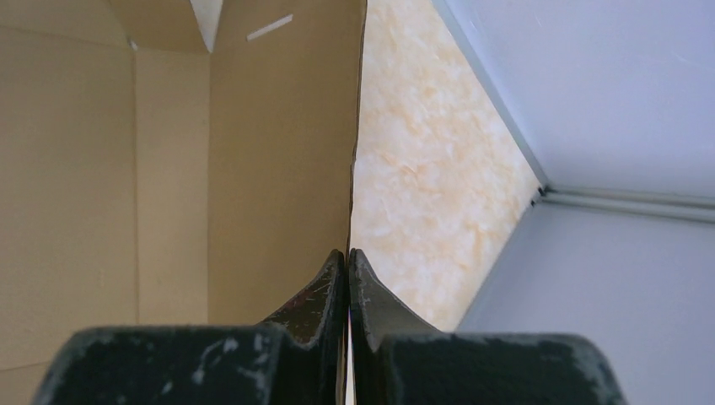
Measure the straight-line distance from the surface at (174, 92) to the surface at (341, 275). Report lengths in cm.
27 cm

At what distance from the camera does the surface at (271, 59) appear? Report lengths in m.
0.23 m

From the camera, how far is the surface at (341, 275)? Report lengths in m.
0.12 m

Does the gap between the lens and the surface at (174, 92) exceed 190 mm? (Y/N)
Y

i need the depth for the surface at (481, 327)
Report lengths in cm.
58 cm

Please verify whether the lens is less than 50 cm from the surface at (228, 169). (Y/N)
Y

